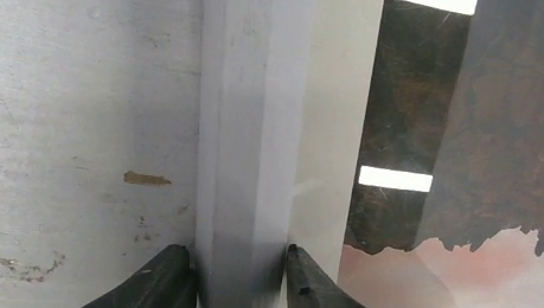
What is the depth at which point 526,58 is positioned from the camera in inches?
5.94

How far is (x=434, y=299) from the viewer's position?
0.177m

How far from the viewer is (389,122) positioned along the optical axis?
0.146m

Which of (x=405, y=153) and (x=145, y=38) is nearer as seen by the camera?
(x=145, y=38)

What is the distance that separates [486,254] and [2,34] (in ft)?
0.521

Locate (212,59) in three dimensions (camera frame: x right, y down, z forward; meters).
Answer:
(-0.014, -0.022, 0.122)

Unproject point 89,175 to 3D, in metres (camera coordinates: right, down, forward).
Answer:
(-0.048, 0.006, 0.132)

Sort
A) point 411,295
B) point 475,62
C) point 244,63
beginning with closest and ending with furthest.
point 244,63 < point 475,62 < point 411,295

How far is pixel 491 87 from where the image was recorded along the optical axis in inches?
5.95

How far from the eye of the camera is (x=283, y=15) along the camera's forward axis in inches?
4.67

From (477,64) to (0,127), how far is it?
0.127 m

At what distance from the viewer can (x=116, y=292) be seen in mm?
100

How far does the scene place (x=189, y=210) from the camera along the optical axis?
143 millimetres

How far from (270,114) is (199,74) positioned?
22mm

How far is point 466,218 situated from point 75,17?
0.129m

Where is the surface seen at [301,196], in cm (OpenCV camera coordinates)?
(0.8, 1.2, 14.7)

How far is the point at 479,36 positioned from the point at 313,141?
0.054 metres

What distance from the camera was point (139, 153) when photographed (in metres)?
0.134

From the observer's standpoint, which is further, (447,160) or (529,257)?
(529,257)

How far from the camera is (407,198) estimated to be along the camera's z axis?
158 mm

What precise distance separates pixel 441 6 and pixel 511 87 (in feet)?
0.115

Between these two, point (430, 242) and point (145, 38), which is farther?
point (430, 242)

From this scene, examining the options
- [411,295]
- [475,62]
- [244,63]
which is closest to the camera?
[244,63]
